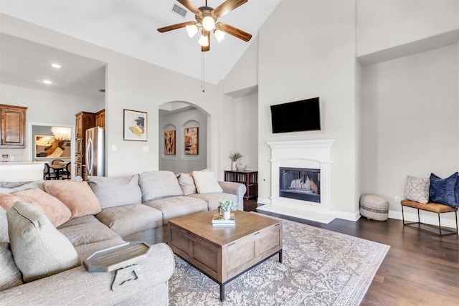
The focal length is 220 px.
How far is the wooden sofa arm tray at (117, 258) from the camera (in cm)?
117.6
